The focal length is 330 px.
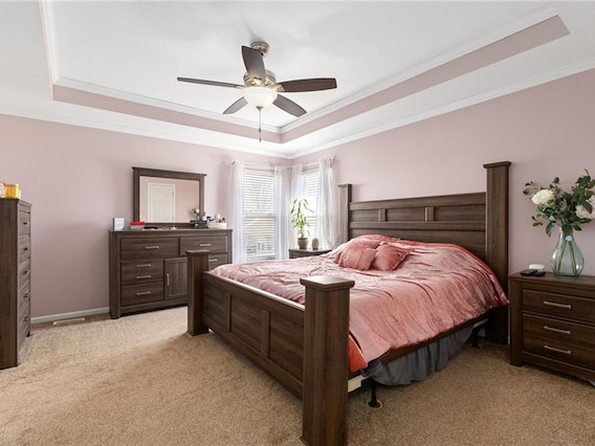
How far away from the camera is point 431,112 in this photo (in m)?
3.85

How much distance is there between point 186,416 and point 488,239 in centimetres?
304

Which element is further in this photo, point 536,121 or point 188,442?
point 536,121

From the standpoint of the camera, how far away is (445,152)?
372 cm

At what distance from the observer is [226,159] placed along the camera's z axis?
5.47 m

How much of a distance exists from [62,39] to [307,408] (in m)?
3.48

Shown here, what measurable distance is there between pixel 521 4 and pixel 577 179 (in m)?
1.47

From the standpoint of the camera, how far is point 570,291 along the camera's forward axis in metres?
2.40

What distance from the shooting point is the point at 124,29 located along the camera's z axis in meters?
2.71

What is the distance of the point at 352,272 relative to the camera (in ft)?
10.7

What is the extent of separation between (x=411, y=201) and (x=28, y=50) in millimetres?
3952

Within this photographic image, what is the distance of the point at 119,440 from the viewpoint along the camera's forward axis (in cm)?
181

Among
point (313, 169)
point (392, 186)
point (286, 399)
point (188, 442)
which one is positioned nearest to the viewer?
point (188, 442)

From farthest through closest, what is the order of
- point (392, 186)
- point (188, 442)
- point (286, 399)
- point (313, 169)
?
1. point (313, 169)
2. point (392, 186)
3. point (286, 399)
4. point (188, 442)

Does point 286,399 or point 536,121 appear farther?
point 536,121

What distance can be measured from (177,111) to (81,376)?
3306mm

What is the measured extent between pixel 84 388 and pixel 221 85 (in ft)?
8.43

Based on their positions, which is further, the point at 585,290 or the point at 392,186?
the point at 392,186

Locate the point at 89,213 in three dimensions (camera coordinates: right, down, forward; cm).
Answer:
(-273, -13, 429)

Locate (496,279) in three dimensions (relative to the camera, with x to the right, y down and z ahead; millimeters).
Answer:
(1904, 537, 3106)

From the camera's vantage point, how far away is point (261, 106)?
3055 mm

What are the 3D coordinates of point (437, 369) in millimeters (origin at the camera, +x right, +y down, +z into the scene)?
(1117, 1165, 2588)

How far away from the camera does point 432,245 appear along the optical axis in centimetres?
348
